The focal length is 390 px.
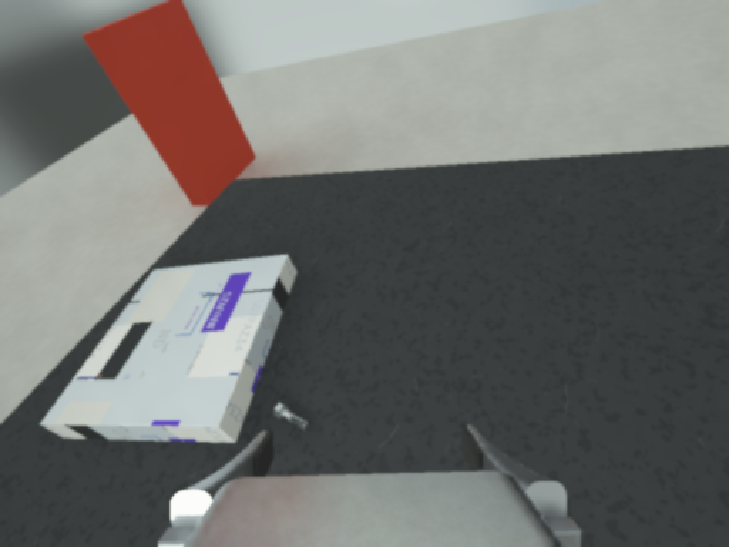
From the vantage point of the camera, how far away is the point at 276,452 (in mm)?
348

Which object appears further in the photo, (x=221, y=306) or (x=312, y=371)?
(x=221, y=306)

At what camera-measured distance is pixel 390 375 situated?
376 millimetres

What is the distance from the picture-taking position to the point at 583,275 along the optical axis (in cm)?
40.4

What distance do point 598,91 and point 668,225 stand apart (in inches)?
88.71

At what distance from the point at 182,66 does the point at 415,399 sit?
2.449 m

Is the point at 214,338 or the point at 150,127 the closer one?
the point at 214,338

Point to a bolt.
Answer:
(291, 416)

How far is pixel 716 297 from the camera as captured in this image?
1.148ft

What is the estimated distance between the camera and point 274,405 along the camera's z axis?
0.385m

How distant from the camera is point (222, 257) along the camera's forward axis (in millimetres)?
602

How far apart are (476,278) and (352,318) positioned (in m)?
0.147

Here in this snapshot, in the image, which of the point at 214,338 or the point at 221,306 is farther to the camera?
the point at 221,306

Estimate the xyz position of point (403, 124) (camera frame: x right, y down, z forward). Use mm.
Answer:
(256, -972, 2542)

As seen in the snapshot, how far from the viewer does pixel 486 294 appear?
1.374 ft

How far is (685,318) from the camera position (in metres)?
0.343

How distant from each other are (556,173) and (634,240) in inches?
6.38

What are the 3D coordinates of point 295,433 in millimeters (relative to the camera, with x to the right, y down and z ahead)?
(-63, 147, 357)

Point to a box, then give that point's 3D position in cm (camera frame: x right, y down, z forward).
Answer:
(180,356), at (-19.8, 8.9, 41.8)
